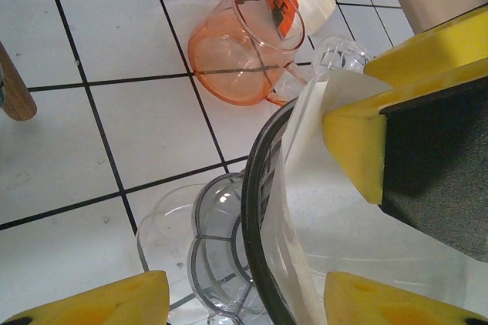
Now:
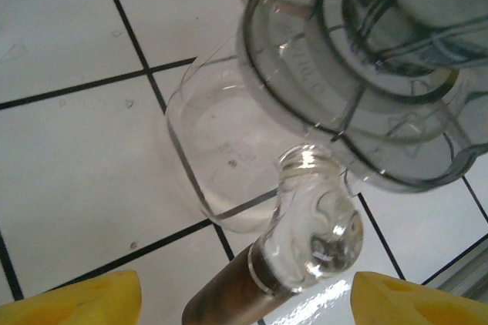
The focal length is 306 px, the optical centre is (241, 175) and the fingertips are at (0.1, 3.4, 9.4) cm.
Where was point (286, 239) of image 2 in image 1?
out of view
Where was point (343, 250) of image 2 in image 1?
out of view
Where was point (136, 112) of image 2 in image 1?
[110, 227]
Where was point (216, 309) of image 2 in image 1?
out of view
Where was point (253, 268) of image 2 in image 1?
out of view
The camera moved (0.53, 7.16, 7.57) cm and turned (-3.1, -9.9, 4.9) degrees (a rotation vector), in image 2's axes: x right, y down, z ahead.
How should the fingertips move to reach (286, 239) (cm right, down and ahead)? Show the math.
Same point in image 1: out of view, so can't triangulate
Depth by eye ≈ 7.9 cm
Right of the camera = (x - centre x) · depth / focal length = (286 - 241) · 7.9 / 306 = 1.2 cm
Down from the camera = (y - centre y) · depth / focal length = (239 - 175) · 7.9 / 306 = 1.7 cm
From the fingertips = (right, down, depth) - fingertips = (1.2, 1.7, 7.9) - (0.1, 3.4, 9.4) = (1.1, -1.7, -1.5) cm
Between the fingers? no
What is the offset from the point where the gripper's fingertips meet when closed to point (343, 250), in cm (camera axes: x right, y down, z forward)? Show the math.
Same point in image 1: out of view, so can't triangulate
Depth by eye ≈ 7.5 cm
Right of the camera = (x - centre x) · depth / focal length = (343 - 241) · 7.5 / 306 = 2.5 cm
Down from the camera = (y - centre y) · depth / focal length = (250 - 175) · 7.5 / 306 = 1.8 cm
From the fingertips = (right, down, depth) - fingertips = (2.5, 1.8, 7.5) - (0.1, 3.4, 9.4) = (2.4, -1.6, -1.9) cm
Between the fingers? no
